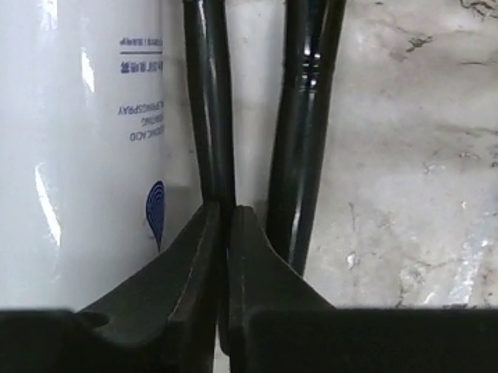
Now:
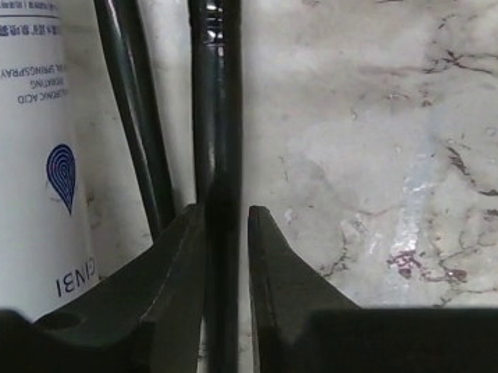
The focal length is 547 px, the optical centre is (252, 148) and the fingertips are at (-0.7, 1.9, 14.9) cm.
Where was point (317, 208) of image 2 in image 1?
[379, 255]
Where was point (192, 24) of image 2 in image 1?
[287, 67]
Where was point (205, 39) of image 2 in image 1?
[298, 84]
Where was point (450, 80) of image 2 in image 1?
out of view
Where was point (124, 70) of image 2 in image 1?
[208, 104]
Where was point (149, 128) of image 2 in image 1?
[225, 164]
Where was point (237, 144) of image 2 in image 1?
[315, 188]
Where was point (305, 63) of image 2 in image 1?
[385, 115]
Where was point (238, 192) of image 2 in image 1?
[308, 235]
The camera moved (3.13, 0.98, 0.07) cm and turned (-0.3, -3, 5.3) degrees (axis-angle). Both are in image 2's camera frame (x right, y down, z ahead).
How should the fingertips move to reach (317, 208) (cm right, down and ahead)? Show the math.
Same point in image 1: (379, 255)
Lens distortion: small
With the camera's turn undone = (379, 255) rotated by (0.3, 3, -5.3) degrees = (419, 240)
Parallax in x = 419 - 317 = 102 px
Pixels from centre = 419 - 252 = 167 px
Depth = (focal length * move right - pixels from centre * move ahead) / parallax = (547 * 3.13 - 167 * 0.07) / 102 = (1712.11 - 11.69) / 102 = 1700.42 / 102 = 16.7 cm
Right of the camera = (x - centre x) * depth / focal length = (317 - 252) * 16.7 / 547 = 2.0 cm
Down from the camera = (y - centre y) * depth / focal length = (208 - 148) * 16.7 / 547 = 1.8 cm
Offset = (right, down, depth) - fingertips = (2.0, 1.8, 16.7) - (-0.7, 1.9, 14.9) = (2.7, -0.1, 1.8) cm
Is that point where the fingertips would close? maybe
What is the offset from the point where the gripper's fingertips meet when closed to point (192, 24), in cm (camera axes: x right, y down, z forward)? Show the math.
Same point in image 1: (287, 67)
Lens distortion: small
With the camera's turn undone = (287, 67) rotated by (0.3, 3, -5.3) degrees = (308, 59)
Parallax in x = 308 - 192 = 116 px
Pixels from centre = 308 - 252 = 56 px
Depth = (focal length * move right - pixels from centre * move ahead) / parallax = (547 * 3.13 - 56 * 0.07) / 116 = (1712.11 - 3.92) / 116 = 1708.19 / 116 = 14.7 cm
Right of the camera = (x - centre x) * depth / focal length = (192 - 252) * 14.7 / 547 = -1.6 cm
Down from the camera = (y - centre y) * depth / focal length = (24 - 148) * 14.7 / 547 = -3.3 cm
Offset = (right, down, depth) - fingertips = (-1.6, -3.3, 14.7) - (-0.7, 1.9, 14.9) = (-0.9, -5.2, -0.2) cm
Is that point where the fingertips would close? no
